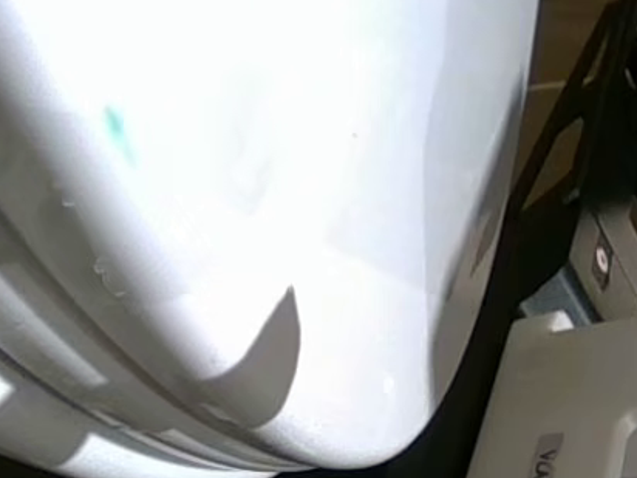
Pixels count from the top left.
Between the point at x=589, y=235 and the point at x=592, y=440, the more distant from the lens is the point at x=589, y=235.
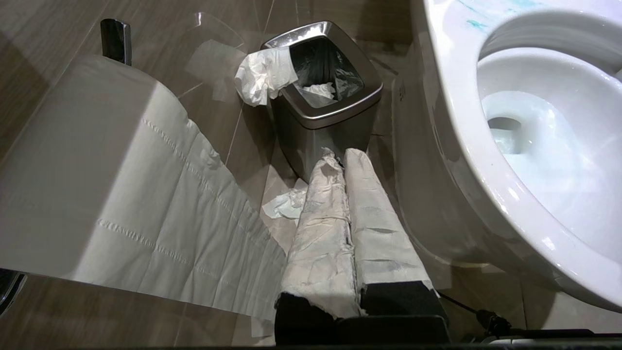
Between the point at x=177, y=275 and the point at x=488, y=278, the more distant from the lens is the point at x=488, y=278.
